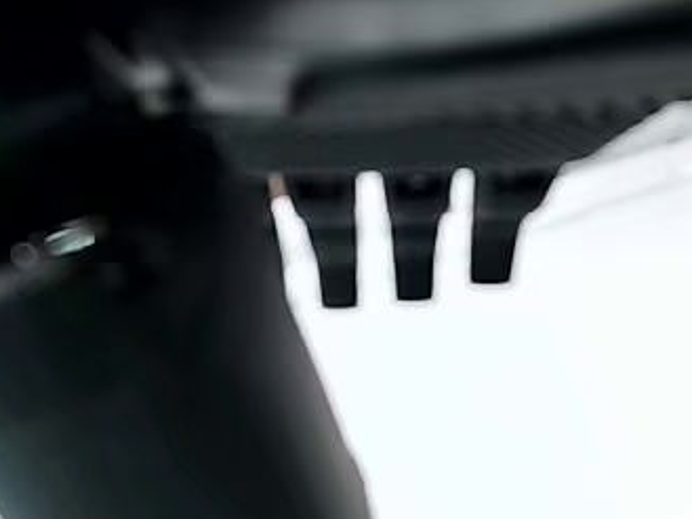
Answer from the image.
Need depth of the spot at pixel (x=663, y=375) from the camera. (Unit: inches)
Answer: 18.7 inches
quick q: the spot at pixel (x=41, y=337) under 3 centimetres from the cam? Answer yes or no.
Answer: no
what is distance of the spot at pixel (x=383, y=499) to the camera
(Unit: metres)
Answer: 0.506 metres
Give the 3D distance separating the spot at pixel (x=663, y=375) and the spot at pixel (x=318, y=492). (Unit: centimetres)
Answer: 49.2 centimetres
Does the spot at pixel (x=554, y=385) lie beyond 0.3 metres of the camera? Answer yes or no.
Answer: yes
